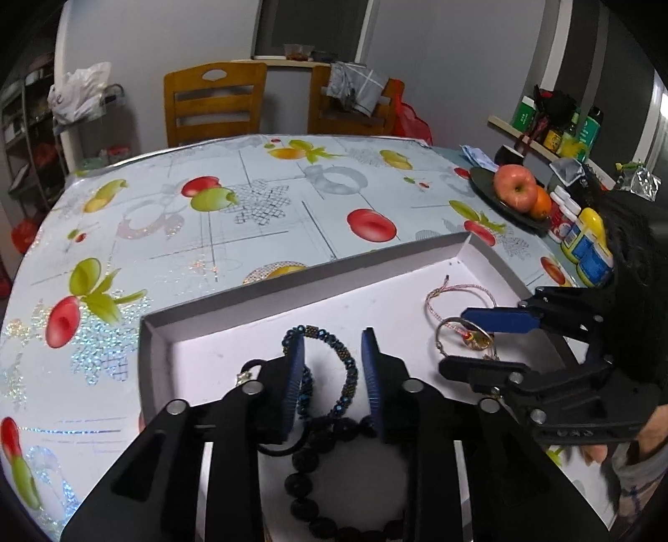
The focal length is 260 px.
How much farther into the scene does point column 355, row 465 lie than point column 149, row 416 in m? Approximately 0.029 meters.
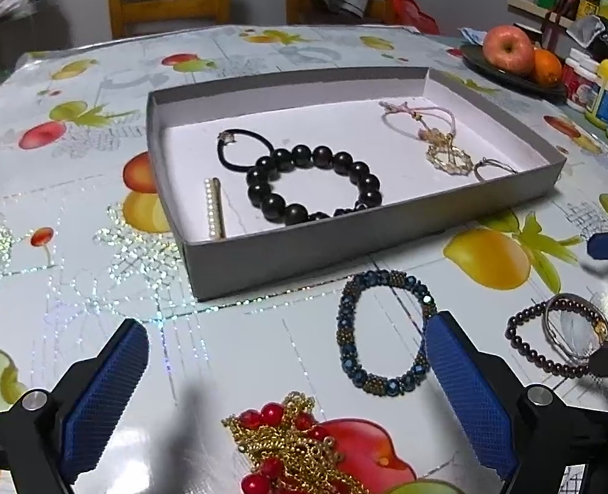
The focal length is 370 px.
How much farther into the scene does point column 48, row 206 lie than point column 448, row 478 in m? Approximately 0.094 meters.
